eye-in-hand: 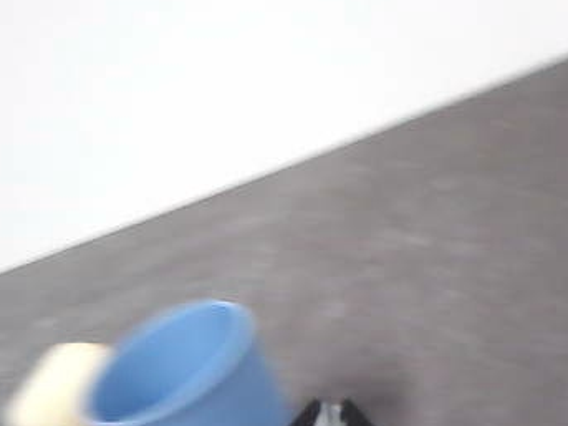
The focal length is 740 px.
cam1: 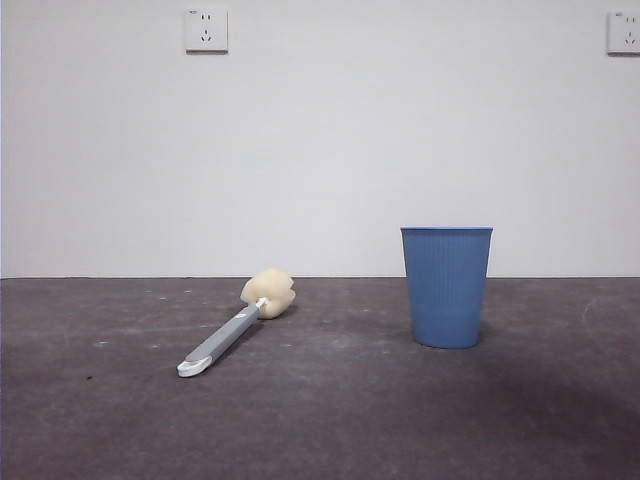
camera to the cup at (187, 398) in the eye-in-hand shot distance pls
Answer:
294 mm.
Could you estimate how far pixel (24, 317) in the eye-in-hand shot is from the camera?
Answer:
782 mm.
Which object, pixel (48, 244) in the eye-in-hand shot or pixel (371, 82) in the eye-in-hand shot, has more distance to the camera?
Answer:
Pixel (48, 244) in the eye-in-hand shot.
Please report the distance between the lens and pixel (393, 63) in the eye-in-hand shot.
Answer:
750 mm.
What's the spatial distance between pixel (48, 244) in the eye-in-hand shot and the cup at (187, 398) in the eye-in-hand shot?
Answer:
673 mm.
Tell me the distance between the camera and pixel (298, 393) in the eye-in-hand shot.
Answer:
442 mm.
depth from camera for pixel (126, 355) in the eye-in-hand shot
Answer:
351 mm.
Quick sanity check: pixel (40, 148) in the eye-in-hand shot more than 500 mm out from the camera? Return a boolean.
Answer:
True
